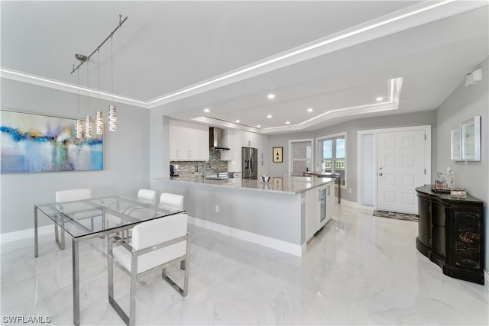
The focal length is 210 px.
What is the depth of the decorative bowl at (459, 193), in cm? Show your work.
Opposite edges: (450, 193), (466, 194)
Real size: about 18.8 cm
Apparent size = sqrt((466 - 450)^2 + (194 - 193)^2) = 16 px
Distance from the camera = focal length * real size / apparent size = 210 * 18.8 / 16 = 246.8 cm
